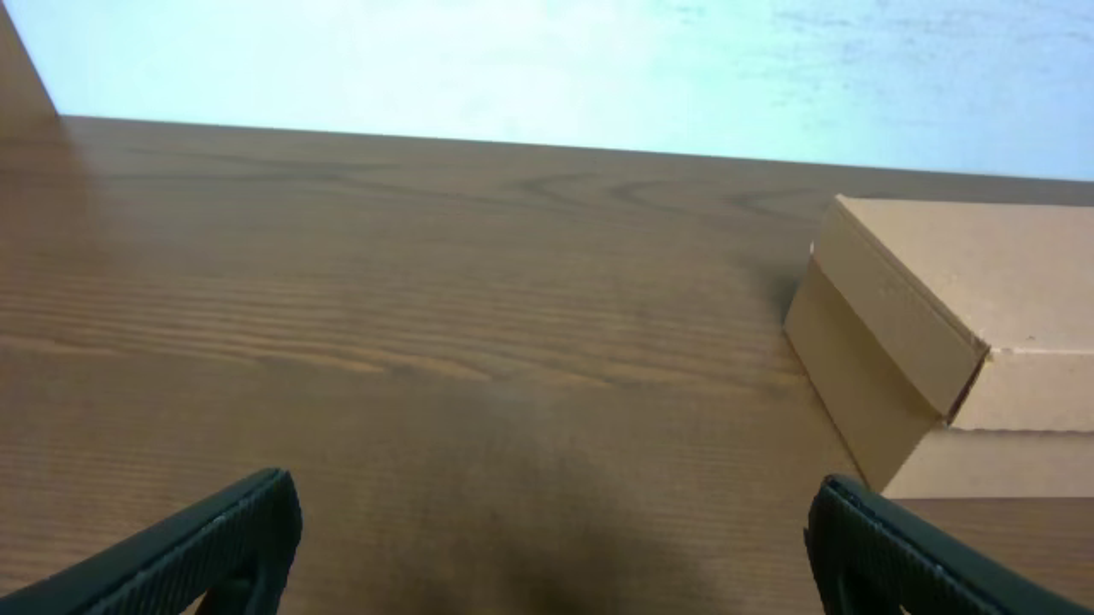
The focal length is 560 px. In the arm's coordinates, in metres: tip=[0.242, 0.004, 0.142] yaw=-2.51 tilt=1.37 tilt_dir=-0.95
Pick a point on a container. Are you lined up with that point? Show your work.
Container: at (958, 325)
Spot straight below the gripper: below the image
Gap right in the image ≈ 0.166 m
Gap up in the image ≈ 0.117 m
Image right, in the arm's axes = (cos(yaw), sin(yaw)) = (cos(-2.51), sin(-2.51)) = (-0.807, -0.590)
Image up, in the arm's axes = (-sin(yaw), cos(yaw)) = (0.590, -0.807)
Move = gap right · image right + gap up · image up = 0.166 · (-0.807, -0.590) + 0.117 · (0.590, -0.807) = (-0.065, -0.192) m
New position = tip + move = (0.242, 0.004) + (-0.065, -0.192) = (0.177, -0.188) m
Length of the move = √((-0.065)² + (-0.192)²) = 0.203 m
Lined up (within 0.02 m)? 0.203 ≥ 0.02, so no
